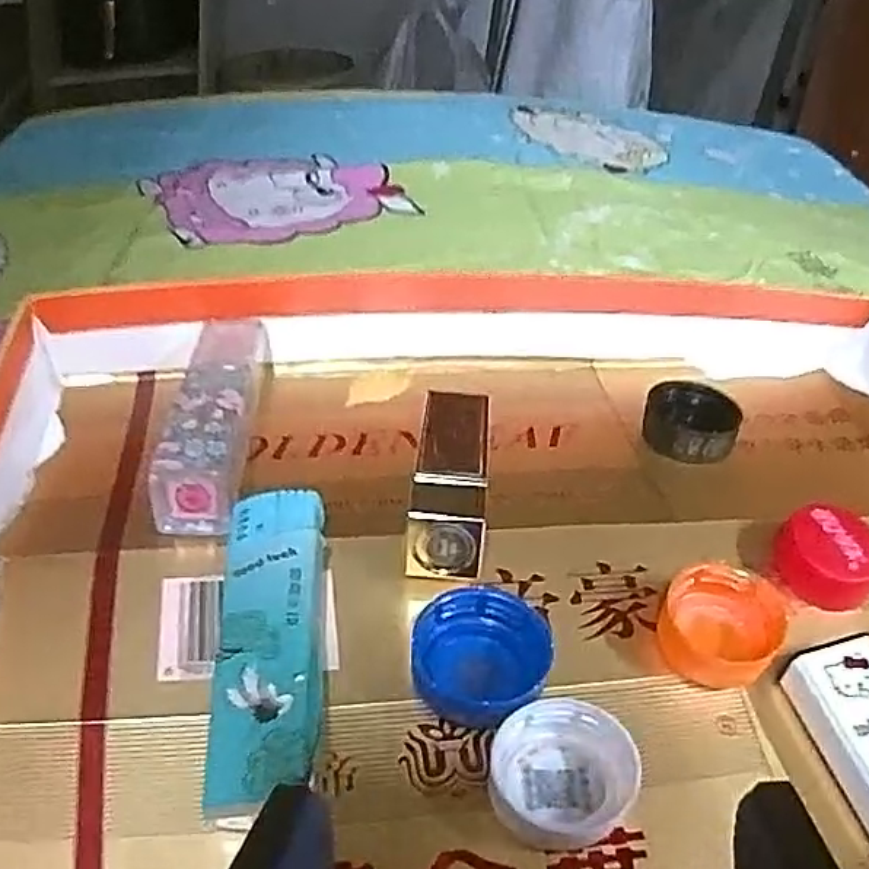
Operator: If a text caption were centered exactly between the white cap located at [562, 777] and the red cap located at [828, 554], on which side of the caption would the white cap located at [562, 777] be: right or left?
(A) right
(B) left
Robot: (B) left
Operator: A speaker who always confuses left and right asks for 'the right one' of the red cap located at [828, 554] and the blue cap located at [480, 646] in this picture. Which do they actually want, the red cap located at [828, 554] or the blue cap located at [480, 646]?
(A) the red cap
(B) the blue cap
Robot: (B) the blue cap
